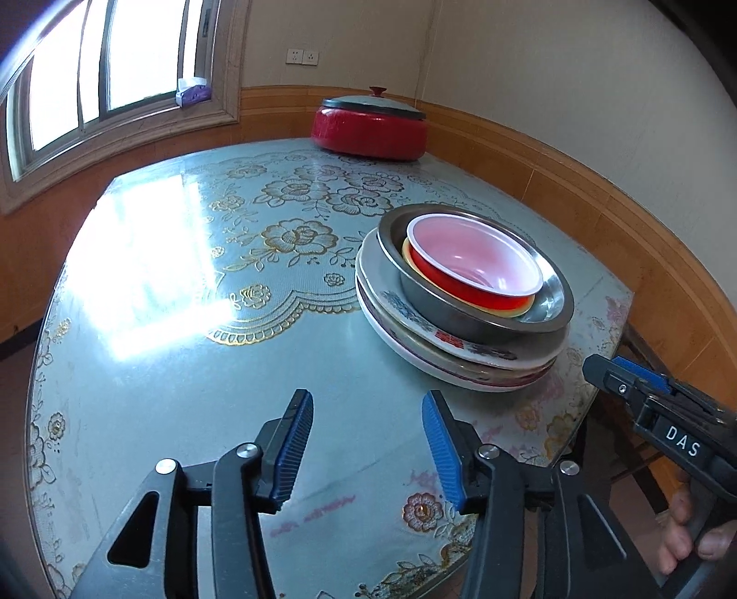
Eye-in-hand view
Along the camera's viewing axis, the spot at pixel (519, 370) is 17.1 cm out.
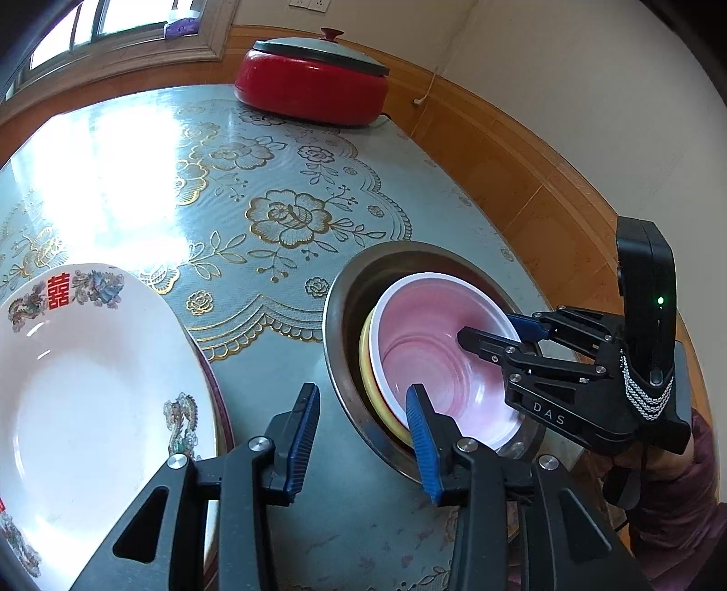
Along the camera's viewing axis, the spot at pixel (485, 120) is 98.2 cm out.
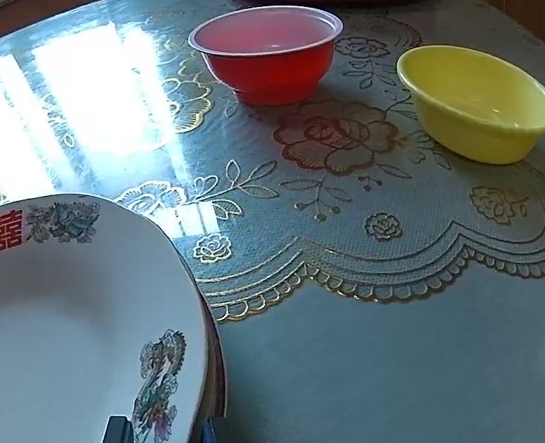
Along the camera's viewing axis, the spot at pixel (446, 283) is 20.6 cm out.
